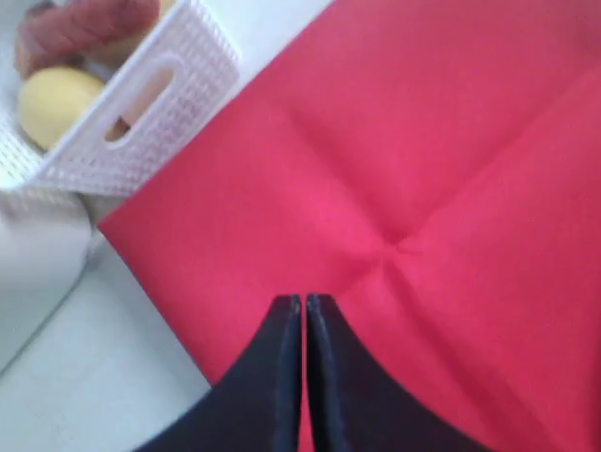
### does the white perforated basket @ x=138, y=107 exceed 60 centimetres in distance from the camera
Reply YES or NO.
NO

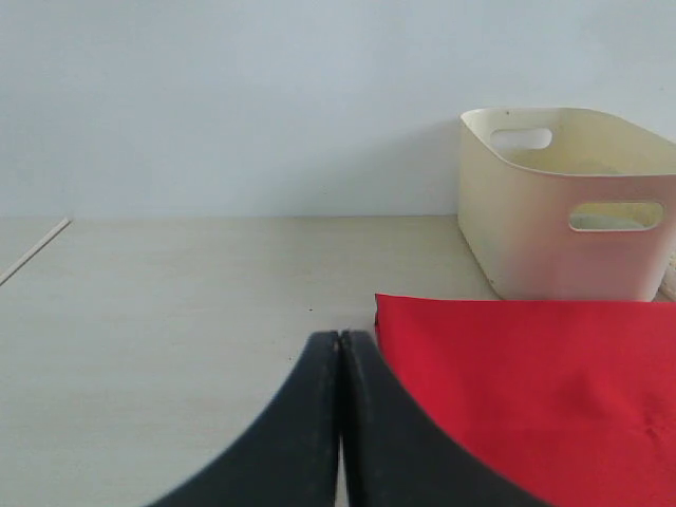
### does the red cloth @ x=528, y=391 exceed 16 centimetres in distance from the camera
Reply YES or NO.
YES

